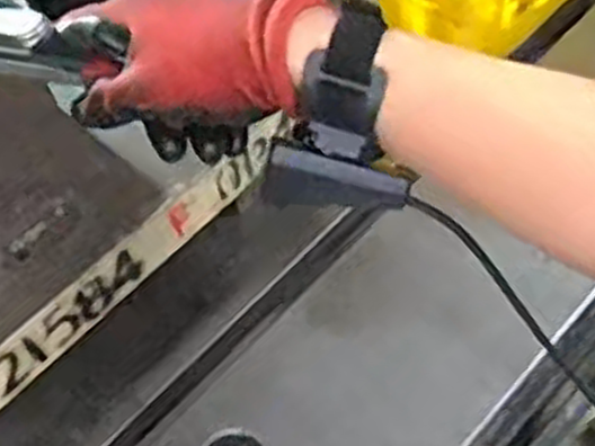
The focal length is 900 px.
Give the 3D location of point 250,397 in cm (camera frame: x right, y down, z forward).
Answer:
(-3.3, 12.4, 63.6)

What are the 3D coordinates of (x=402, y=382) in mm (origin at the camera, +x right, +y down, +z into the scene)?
(76, 114, 635)

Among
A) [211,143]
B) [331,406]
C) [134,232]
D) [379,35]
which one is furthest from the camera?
[331,406]

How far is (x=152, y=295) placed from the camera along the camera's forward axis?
2.242 feet

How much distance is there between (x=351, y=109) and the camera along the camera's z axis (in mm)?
397

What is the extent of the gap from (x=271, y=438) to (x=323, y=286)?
122mm

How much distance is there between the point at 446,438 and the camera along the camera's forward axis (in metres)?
0.61

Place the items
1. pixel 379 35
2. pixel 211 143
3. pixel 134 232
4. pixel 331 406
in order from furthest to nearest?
pixel 331 406 > pixel 134 232 > pixel 211 143 > pixel 379 35

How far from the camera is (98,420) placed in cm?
64.8

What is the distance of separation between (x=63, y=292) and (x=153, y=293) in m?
0.14

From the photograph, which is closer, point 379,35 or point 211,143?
point 379,35

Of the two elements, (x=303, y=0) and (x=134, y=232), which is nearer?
(x=303, y=0)

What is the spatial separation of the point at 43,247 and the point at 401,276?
0.833 feet

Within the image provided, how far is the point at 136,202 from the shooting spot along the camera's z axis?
58.1cm

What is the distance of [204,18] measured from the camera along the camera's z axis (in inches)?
15.85

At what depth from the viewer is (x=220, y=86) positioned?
40.9 cm

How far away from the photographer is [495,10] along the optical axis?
702 mm

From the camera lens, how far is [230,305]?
0.69 metres

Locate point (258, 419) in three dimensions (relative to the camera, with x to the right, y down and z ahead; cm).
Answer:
(-2.7, 13.9, 62.7)

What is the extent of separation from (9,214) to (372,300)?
258mm

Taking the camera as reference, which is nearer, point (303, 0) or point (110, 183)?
point (303, 0)

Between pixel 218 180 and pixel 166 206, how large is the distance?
0.05 m

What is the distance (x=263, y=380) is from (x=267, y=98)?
0.29 m
